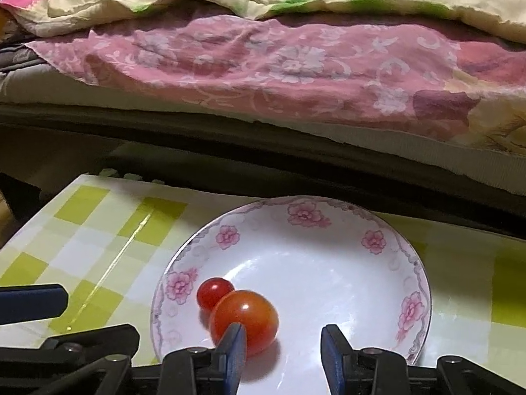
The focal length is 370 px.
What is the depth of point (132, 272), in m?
0.29
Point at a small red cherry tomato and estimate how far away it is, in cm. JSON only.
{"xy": [214, 292], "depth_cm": 23.9}
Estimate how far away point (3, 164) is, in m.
0.63
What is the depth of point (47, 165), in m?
0.51
